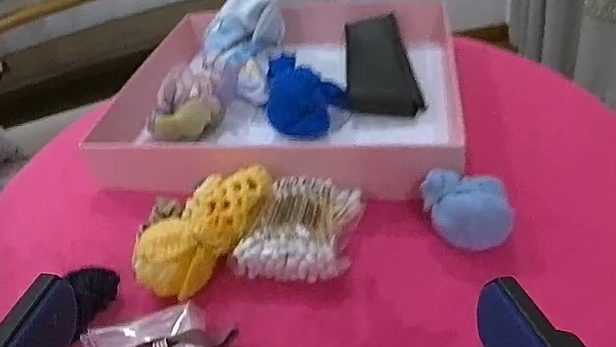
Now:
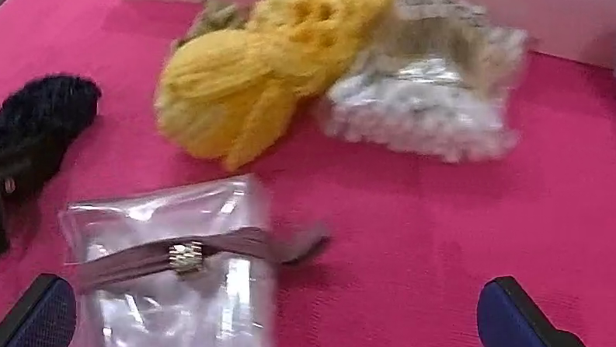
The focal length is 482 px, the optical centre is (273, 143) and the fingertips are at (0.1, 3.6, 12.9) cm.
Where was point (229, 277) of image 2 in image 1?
out of view
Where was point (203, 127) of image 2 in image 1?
[163, 278]
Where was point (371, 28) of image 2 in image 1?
[255, 209]
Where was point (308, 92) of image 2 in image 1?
[221, 252]
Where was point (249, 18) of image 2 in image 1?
[183, 210]
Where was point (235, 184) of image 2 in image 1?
[184, 307]
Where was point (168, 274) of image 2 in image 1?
out of view
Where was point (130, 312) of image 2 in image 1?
out of view
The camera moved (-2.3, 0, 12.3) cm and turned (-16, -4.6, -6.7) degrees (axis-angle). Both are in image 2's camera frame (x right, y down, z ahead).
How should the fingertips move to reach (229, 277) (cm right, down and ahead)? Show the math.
Same point in image 1: out of view, so can't triangulate
Depth ~ 13.8 cm
Right of the camera ~ -1.3 cm
Down from the camera ~ 4.0 cm
Offset = (right, down, depth) - fingertips = (-1.3, 4.0, 13.8) - (0.1, 3.6, 12.9) = (-1.4, 0.4, 0.9) cm
Would the fingertips close on that exact spot? maybe
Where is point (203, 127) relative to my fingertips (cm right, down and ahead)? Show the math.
Same point in image 1: (163, 278)
Lens distortion: small
Corrected for the turn = (163, 278) rotated by (16, 4.6, 6.7) degrees = (200, 129)
Shift in x = 200 - 203 = -3 px, too small to triangulate
Depth ~ 16.7 cm
Right of the camera = (x - centre x) * depth / focal length = (203 - 273) * 16.7 / 482 = -2.4 cm
Down from the camera = (y - centre y) * depth / focal length = (127 - 143) * 16.7 / 482 = -0.6 cm
Offset = (right, down, depth) - fingertips = (-2.4, -0.6, 16.7) - (0.1, 3.6, 12.9) = (-2.5, -4.2, 3.8) cm
Would the fingertips close on that exact spot? no
